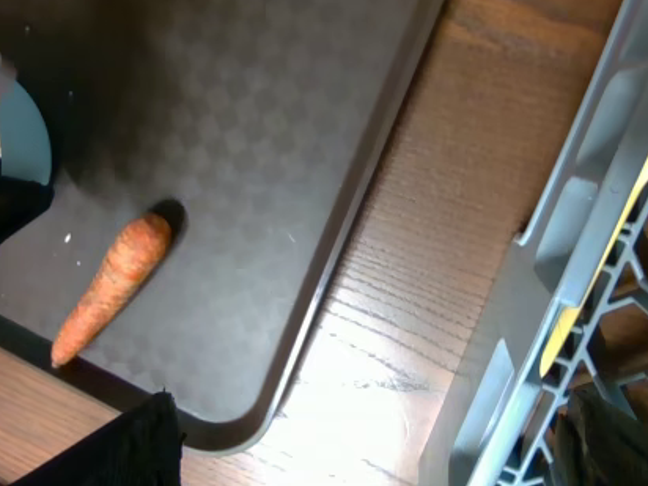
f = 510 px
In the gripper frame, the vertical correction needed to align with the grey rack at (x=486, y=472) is 3.0 inches down.
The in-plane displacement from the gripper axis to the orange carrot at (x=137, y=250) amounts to 4.8 inches left and 1.8 inches down.
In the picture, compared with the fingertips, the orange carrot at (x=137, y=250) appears higher.
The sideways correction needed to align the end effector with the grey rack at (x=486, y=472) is 1.7 inches right.
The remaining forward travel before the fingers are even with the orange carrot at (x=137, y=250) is 7.0 inches.
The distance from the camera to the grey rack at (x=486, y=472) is 7.1 inches.
